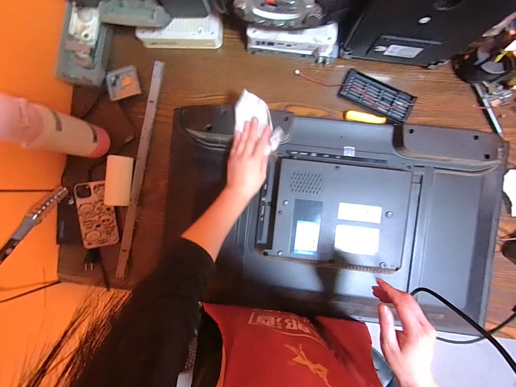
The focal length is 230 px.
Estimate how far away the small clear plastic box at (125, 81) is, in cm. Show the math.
Edges: (106, 87), (138, 78)
True span parallel to the image plane ≈ 7.4 cm
Span in pixels = √((138 − 106)² + (87 − 78)²) = 33 px
Depth = focal length × true span ÷ span in pixels = 230 × 7.4 ÷ 33 = 51.6 cm
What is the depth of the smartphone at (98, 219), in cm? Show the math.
Edges: (90, 181), (102, 246)
True span parallel to the image plane ≈ 14.9 cm
Span in pixels = √((102 − 90)² + (246 − 181)²) = 66 px
Depth = focal length × true span ÷ span in pixels = 230 × 14.9 ÷ 66 = 51.9 cm
